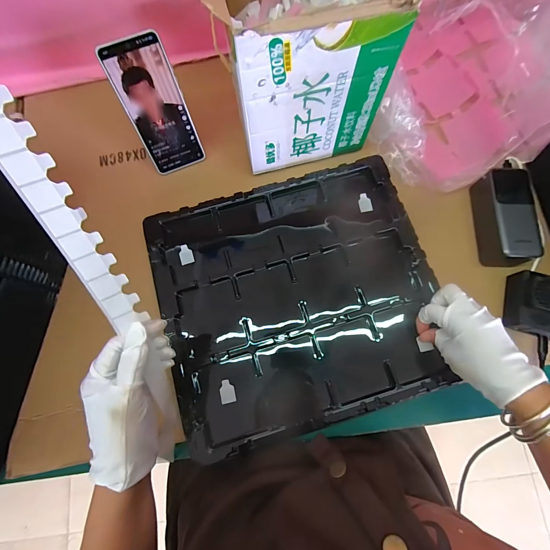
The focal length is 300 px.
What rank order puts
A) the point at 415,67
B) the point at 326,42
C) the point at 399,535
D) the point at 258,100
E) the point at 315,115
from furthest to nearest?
1. the point at 415,67
2. the point at 315,115
3. the point at 258,100
4. the point at 326,42
5. the point at 399,535

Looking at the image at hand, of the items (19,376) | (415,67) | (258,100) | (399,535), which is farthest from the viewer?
(415,67)

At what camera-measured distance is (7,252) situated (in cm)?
34.1

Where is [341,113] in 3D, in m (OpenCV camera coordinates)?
(0.087, -0.211, 0.389)

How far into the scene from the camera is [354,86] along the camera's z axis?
1.159 ft

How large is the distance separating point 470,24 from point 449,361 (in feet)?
1.89

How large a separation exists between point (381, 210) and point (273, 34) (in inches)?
10.47

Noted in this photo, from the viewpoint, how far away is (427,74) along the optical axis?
1.618 ft

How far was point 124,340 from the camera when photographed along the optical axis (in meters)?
0.27

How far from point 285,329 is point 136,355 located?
197 mm

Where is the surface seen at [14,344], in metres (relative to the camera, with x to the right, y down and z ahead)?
(-0.362, 0.097, 0.412)

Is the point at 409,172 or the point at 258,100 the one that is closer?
the point at 258,100

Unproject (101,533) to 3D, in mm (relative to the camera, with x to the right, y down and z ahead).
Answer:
(-150, 223, 257)

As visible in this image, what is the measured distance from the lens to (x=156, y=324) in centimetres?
28.4

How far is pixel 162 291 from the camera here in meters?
0.41

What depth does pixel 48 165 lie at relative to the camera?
0.21 meters

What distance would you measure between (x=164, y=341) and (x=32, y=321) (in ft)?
0.87

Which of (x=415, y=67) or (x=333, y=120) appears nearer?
(x=333, y=120)

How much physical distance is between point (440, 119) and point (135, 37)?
45.8 centimetres

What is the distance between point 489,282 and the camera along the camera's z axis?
0.42 meters

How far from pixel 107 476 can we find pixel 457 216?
1.729ft

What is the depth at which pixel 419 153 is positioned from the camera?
0.43 m

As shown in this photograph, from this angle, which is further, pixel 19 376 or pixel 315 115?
pixel 19 376
